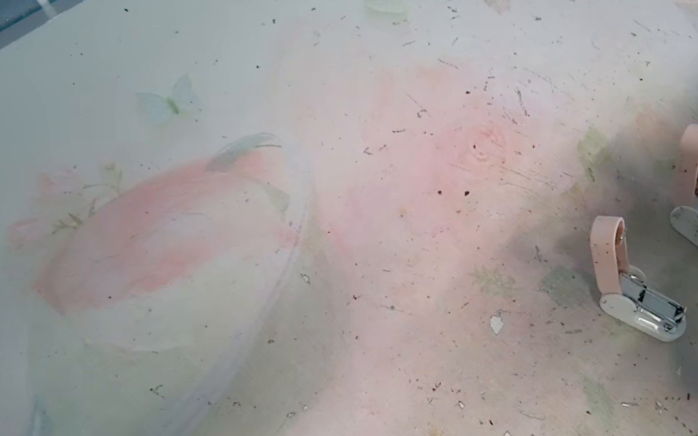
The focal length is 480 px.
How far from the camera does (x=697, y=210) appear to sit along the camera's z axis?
325 millimetres

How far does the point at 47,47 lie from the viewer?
1.509ft

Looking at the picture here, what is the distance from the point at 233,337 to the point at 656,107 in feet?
1.270

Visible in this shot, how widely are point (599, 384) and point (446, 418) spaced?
0.110m

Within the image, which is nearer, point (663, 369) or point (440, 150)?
point (663, 369)

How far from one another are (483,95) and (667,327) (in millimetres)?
231

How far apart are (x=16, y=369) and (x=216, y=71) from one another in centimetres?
24.0

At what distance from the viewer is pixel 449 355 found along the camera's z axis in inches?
12.31

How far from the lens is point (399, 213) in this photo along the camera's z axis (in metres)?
0.370

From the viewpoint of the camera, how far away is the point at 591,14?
0.457 m

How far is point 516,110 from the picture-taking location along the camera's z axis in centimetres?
40.9

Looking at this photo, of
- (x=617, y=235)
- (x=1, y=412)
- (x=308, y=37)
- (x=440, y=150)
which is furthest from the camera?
(x=308, y=37)

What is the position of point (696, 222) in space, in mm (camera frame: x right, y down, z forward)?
(263, -2, 328)

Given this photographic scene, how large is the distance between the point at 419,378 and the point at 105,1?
37.8 centimetres

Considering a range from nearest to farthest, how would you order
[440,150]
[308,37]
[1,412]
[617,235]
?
[617,235] < [1,412] < [440,150] < [308,37]

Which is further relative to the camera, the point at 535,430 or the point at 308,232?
the point at 308,232

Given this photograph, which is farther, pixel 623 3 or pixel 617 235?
pixel 623 3

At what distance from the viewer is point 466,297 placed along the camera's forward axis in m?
0.332

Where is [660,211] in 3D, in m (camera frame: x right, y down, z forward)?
(0.249, -0.009, 0.354)

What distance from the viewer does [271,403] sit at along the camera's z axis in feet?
1.015

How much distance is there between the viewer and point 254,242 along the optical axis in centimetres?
36.7

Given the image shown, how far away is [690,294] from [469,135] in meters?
0.210

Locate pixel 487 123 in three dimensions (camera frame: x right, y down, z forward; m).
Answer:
(0.114, -0.071, 0.404)
